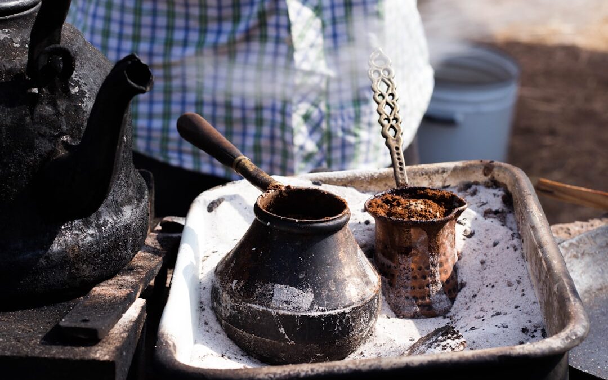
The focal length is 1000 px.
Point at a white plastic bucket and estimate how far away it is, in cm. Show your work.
Pixel: (470, 108)
Opposite edges: (446, 160), (495, 51)
Span in the image = sqrt((495 - 446)^2 + (160 - 51)^2) = 120 px
Real span ≈ 23.4 cm
Distance from the camera = focal length * real span / span in the image = 1000 * 23.4 / 120 = 195.0 cm
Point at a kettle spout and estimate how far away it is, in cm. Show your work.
Pixel: (95, 147)
Opposite edges: (56, 218), (139, 59)
Span in the image = sqrt((139 - 56)^2 + (218 - 59)^2) = 179 px
Real span ≈ 13.4 cm
Distance from the camera = focal length * real span / span in the image = 1000 * 13.4 / 179 = 74.9 cm
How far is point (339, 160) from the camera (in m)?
1.27
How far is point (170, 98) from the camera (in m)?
1.24
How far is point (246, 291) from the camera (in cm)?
78.4
